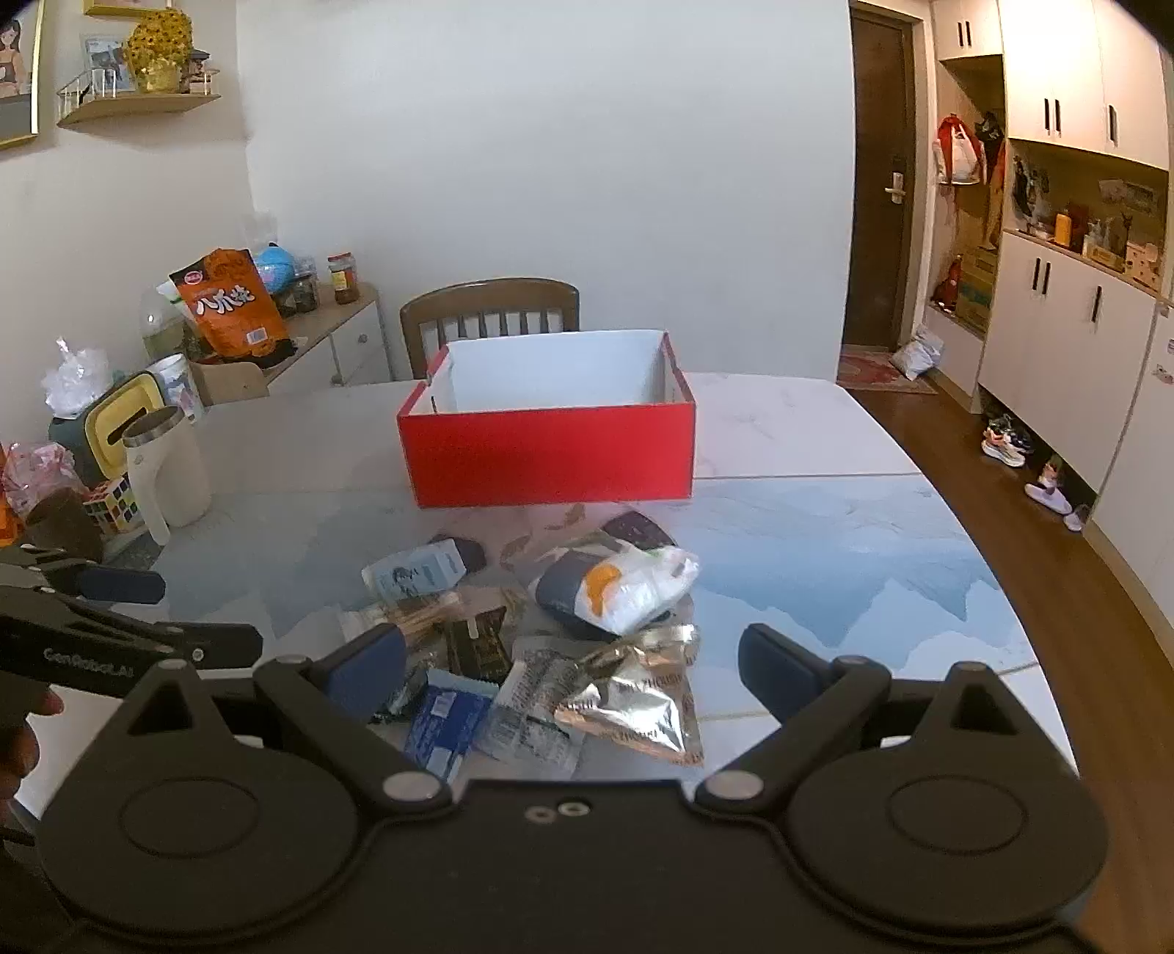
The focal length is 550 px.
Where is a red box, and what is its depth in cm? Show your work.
Location: (572, 415)
Endpoints: (398, 424), (695, 412)
Size in pixels = sqrt((695 - 398)^2 + (424 - 412)^2) = 297 px
Real size ≈ 27.7 cm
Distance = focal length * real size / size in pixels = 550 * 27.7 / 297 = 51.3 cm
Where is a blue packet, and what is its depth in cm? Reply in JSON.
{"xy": [454, 707], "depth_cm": 33.3}
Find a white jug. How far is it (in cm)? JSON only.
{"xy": [165, 465], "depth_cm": 50.6}
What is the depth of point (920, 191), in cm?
222.5
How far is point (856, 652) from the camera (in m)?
0.37
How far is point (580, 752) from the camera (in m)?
0.33
